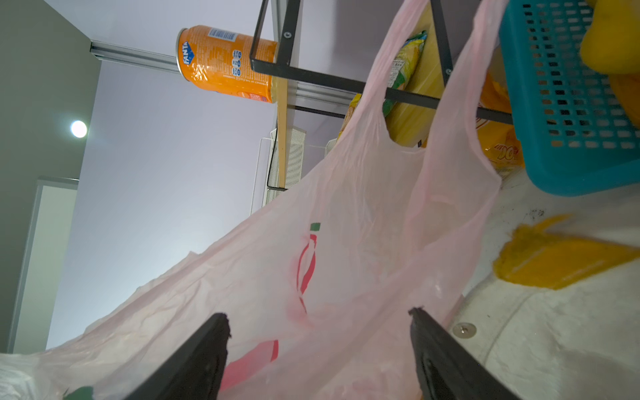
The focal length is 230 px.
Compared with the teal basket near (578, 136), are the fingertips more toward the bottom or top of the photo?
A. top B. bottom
B
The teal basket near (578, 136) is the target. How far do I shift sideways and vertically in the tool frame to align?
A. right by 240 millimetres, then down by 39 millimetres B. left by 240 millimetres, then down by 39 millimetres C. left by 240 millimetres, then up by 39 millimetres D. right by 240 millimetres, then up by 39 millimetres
D
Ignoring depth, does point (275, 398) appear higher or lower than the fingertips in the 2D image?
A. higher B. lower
B
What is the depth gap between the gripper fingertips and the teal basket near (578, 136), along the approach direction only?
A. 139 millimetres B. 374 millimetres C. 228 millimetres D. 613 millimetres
A
